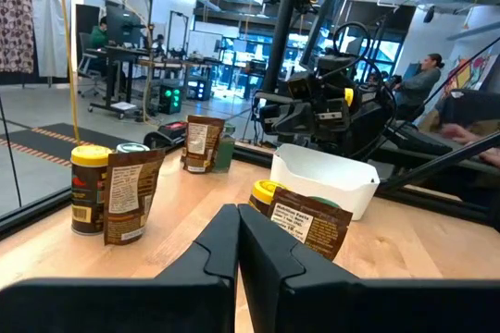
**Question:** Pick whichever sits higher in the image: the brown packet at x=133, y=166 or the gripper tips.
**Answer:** In the image, the brown packet at x=133, y=166 appears higher than the gripper tips.

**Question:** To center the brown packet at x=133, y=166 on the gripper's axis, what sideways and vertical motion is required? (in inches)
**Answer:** In the tool frame, pointing the fingers straight at the brown packet at x=133, y=166 calls for a shift of 3.8 inches to the left and 2.4 inches down.

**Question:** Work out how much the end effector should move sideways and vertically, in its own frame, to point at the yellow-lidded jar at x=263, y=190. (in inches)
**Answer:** Aligning the claw with the yellow-lidded jar at x=263, y=190 in the gripper's frame takes 2.0 inches to the right and 3.2 inches down.

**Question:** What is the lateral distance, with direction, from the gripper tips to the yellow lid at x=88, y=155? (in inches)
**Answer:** 5.9 inches to the left to line up with the yellow lid at x=88, y=155.

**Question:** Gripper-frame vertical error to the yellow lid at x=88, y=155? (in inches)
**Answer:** The gripper's vertical error to the yellow lid at x=88, y=155, expressed in its own frame, is 1.9 inches down.

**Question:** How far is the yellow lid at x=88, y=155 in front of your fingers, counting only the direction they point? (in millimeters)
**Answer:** Around 237 millimeters to go.

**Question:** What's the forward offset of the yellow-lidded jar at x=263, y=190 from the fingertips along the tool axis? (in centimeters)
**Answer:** 21.1 centimeters forward.

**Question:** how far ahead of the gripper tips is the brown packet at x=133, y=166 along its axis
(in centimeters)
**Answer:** Approx. 23.5 centimeters.

